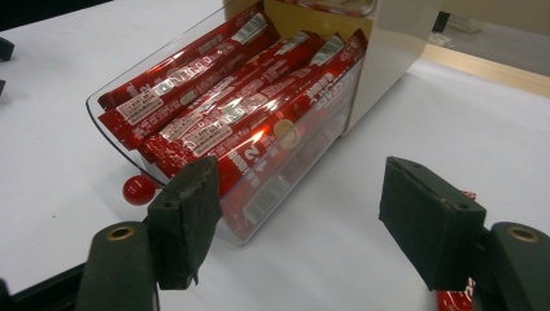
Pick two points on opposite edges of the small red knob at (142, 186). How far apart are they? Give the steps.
Actual size ~ 1.7 cm
Edge pixels: (128, 201), (151, 178)
Apparent size = sqrt((151 - 128)**2 + (201 - 178)**2) = 33 px
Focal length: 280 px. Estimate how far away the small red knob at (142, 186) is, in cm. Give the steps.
Depth = focal length * actual size / apparent size = 280 * 1.7 / 33 = 14.4 cm
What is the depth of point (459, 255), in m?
0.068
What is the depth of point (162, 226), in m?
0.066
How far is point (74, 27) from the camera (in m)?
0.386
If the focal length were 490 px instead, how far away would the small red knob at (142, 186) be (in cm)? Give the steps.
Depth = focal length * actual size / apparent size = 490 * 1.7 / 33 = 25.2 cm
